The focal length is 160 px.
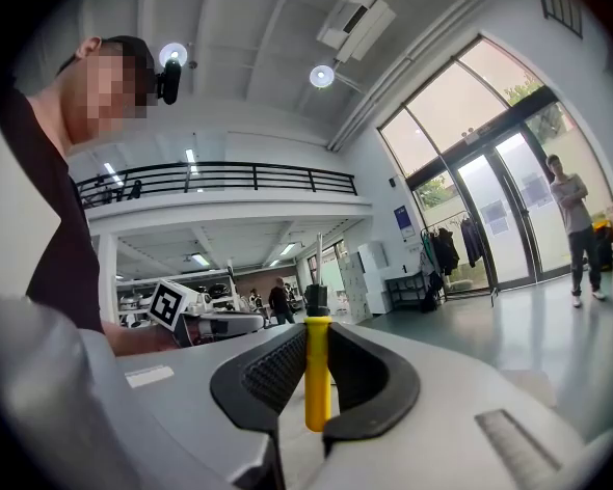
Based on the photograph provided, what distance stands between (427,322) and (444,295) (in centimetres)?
96.7

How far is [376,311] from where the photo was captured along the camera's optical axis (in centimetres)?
321.5

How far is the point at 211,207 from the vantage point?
2355mm

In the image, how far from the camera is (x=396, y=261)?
3126 millimetres

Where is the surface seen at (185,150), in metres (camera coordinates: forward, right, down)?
(3.581, -3.576, -2.759)

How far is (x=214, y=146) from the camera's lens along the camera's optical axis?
3751 millimetres

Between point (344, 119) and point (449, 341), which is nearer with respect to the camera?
point (449, 341)

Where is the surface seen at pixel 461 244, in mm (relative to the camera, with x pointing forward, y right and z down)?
(2070, 2786, -16)

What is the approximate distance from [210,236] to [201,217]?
117.1 centimetres

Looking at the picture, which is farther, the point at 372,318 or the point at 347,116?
the point at 347,116

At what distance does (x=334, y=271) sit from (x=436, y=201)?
404.2 cm

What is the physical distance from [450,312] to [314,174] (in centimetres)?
395.2

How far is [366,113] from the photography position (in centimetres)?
297.0

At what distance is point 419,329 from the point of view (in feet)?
5.920

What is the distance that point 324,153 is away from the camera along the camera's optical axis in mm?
4081

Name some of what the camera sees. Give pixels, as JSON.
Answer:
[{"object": "screwdriver", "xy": [316, 370]}]

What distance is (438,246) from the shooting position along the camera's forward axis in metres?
2.130
